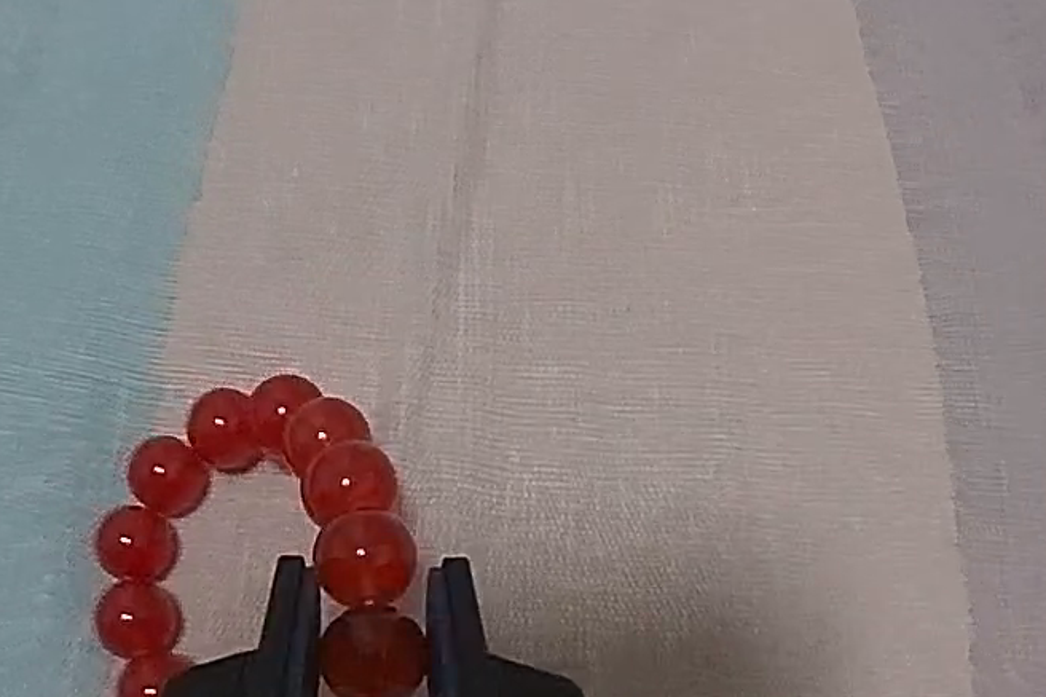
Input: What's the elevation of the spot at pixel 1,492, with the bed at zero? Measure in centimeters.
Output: 0.0 cm
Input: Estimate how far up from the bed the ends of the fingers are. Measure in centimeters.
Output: 2.8 cm
